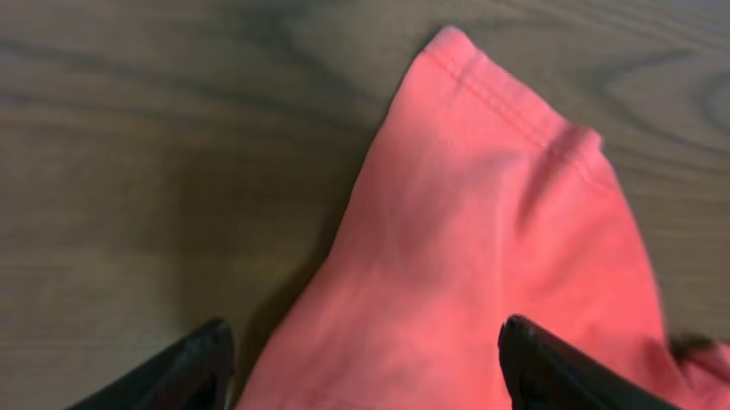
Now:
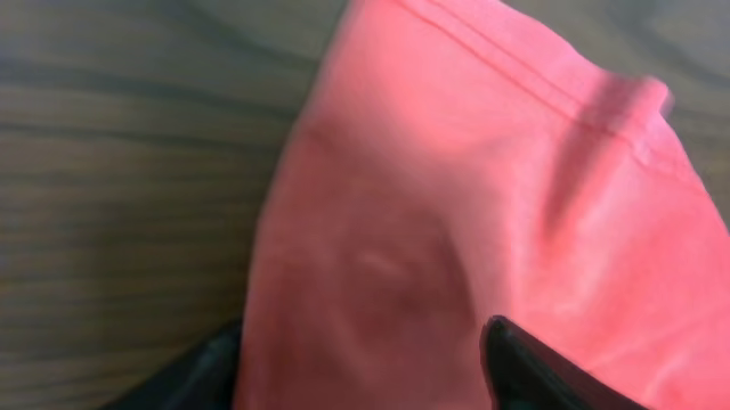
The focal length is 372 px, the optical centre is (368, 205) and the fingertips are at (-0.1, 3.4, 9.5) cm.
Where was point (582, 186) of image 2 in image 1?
[545, 192]
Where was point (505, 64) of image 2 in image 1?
[505, 111]
